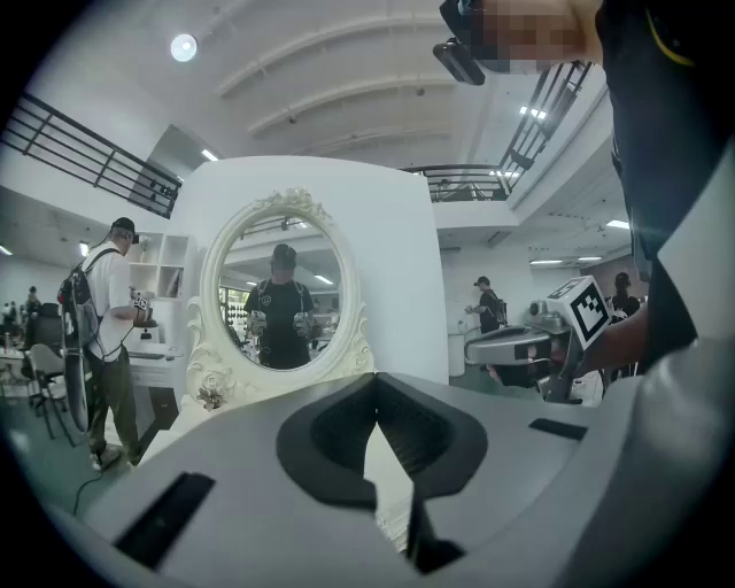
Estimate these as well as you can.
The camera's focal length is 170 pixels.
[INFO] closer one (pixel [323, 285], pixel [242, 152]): Pixel [323, 285]
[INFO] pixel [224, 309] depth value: 44.7 cm
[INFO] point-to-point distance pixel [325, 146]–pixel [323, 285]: 504.2 cm
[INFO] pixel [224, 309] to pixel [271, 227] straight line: 33.5 cm
